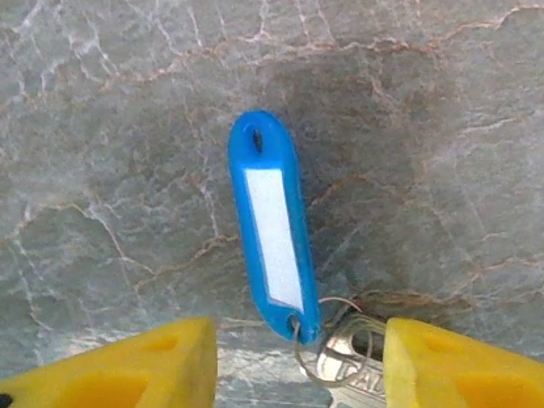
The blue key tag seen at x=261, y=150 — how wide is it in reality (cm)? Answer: 1.4 centimetres wide.
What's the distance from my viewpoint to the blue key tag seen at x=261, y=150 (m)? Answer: I'd estimate 0.094 metres.
